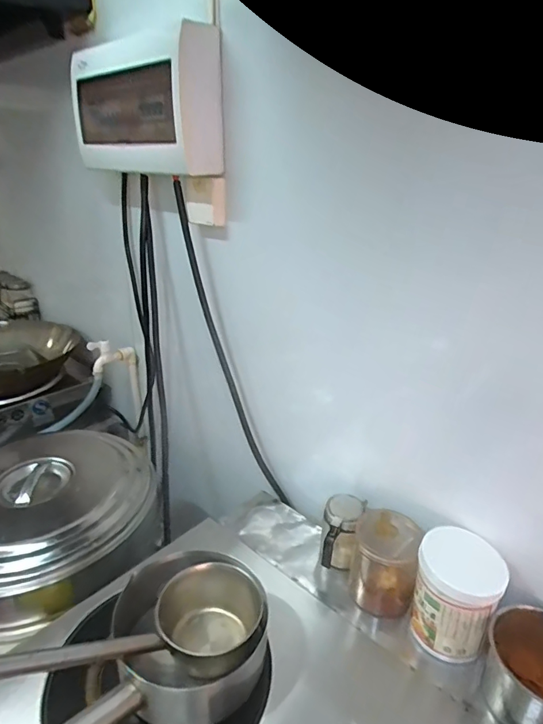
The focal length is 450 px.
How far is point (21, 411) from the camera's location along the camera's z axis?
1181 mm

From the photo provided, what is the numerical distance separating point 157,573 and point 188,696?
16.7cm

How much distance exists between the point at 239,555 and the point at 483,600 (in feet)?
1.326

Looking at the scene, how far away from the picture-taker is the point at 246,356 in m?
0.979

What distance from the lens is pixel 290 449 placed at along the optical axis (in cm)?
104.5

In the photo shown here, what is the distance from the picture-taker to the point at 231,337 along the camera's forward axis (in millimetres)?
954

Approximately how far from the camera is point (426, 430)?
1.069 m

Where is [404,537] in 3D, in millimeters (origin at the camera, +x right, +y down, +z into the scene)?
(217, 286, 741)

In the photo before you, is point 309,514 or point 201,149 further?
point 309,514

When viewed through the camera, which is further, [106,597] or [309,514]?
[309,514]

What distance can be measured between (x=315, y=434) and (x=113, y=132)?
0.729 m

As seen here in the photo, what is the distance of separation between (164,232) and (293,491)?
635 millimetres

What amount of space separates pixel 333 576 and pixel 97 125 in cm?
91.9

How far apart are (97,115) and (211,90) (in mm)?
238

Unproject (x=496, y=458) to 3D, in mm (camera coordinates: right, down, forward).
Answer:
(497, 215, 1004)

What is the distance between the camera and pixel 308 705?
89.6cm

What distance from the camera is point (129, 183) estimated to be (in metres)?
0.909

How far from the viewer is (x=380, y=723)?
741 millimetres

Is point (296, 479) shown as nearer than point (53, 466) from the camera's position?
No

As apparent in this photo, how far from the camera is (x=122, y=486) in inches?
35.06

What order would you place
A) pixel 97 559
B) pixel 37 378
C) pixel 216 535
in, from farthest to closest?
1. pixel 37 378
2. pixel 216 535
3. pixel 97 559

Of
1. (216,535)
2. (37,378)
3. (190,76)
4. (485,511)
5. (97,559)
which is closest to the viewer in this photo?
(190,76)

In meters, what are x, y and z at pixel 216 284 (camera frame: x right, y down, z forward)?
(-0.108, -0.152, 0.889)
